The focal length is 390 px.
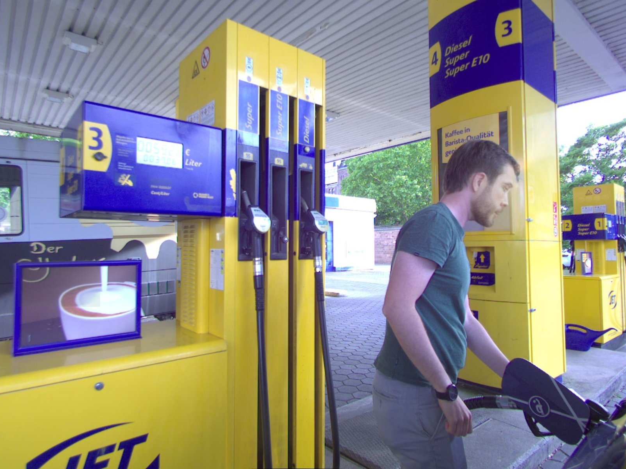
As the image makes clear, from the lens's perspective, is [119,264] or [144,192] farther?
[119,264]

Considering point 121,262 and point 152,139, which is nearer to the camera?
point 152,139

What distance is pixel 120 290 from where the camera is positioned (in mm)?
4823

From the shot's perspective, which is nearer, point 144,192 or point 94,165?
point 94,165

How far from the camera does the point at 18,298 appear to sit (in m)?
4.21

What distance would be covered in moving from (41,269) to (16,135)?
1.52 metres

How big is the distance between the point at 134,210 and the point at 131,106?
13.3 inches

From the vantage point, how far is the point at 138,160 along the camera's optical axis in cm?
120

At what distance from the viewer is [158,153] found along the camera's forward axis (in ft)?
4.07

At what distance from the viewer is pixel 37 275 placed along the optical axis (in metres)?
4.30

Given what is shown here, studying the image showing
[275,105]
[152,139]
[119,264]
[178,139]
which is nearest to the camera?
[152,139]

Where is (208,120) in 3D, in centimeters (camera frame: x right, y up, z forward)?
(-37, 39, 138)

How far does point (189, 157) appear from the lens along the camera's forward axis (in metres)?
1.35

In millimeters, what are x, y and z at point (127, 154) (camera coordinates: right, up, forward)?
(-578, 239, 1189)

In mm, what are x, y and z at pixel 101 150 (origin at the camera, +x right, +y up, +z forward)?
(-669, 256, 1207)

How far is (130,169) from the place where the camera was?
3.78 ft

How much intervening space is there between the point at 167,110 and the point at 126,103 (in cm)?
20

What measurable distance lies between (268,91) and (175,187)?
0.48 metres

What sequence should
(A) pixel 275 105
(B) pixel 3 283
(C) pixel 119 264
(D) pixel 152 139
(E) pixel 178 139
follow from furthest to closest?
(C) pixel 119 264 > (B) pixel 3 283 > (A) pixel 275 105 > (E) pixel 178 139 > (D) pixel 152 139

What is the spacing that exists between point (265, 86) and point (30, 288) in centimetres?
427

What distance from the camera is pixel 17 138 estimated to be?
4.35 meters

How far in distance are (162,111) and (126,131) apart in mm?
138

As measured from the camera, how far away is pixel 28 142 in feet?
14.5
